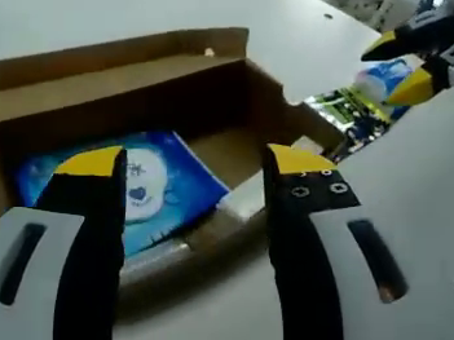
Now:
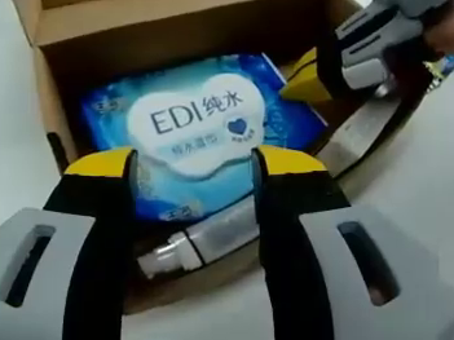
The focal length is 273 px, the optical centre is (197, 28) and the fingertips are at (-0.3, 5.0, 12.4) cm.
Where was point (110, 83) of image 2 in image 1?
[43, 154]
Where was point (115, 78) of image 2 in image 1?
[46, 150]
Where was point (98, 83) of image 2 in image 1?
[33, 154]
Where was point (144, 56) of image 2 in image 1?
[70, 132]
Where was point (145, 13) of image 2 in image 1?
[75, 96]
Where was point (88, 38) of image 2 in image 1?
[23, 119]
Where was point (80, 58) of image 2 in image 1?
[17, 134]
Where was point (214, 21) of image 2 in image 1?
[135, 100]
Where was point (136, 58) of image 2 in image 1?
[63, 134]
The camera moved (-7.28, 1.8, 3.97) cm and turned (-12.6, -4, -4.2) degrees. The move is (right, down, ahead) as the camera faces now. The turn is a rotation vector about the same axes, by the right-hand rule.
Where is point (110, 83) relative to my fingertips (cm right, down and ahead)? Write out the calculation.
Same point in image 1: (43, 154)
Lens distortion: too large to triangulate
Depth: about 19.3 cm
Right of the camera: about -6.5 cm
Down from the camera: about 4.1 cm
From the fingertips = (right, down, depth) - fingertips = (-6.5, 4.1, 19.3) - (-0.3, 5.0, 12.4) = (-6.2, -0.9, 6.9) cm
Between the fingers? no
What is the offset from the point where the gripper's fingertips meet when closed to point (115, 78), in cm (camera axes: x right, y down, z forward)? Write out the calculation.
Same point in image 1: (46, 150)
Lens distortion: too large to triangulate
Depth: about 19.5 cm
Right of the camera: about -6.1 cm
Down from the camera: about 3.7 cm
From the fingertips = (right, down, depth) - fingertips = (-6.1, 3.7, 19.5) - (-0.3, 5.0, 12.4) = (-5.8, -1.3, 7.1) cm
Between the fingers? no
